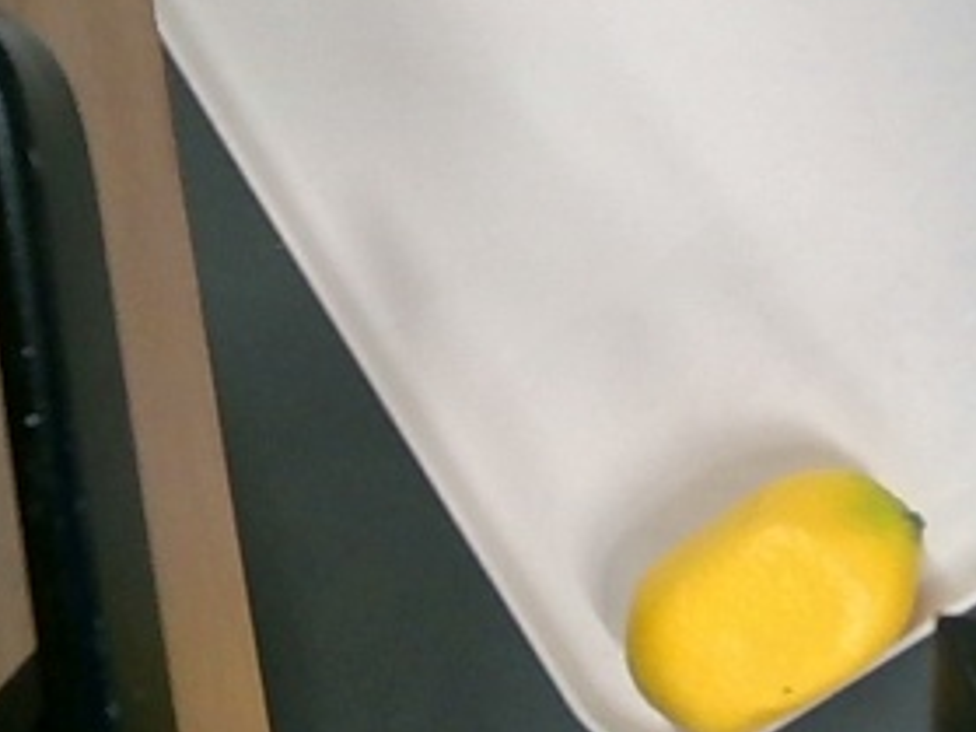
Let's figure out how wide the yellow fruit is.
Answer:
About 4.7 centimetres, judging by the image.
What would a ruler say the yellow fruit is, lengthwise?
Answer:
About 8.1 centimetres, I think.
What distance is the yellow fruit from the camera at?
Answer:
32.9 centimetres or so.
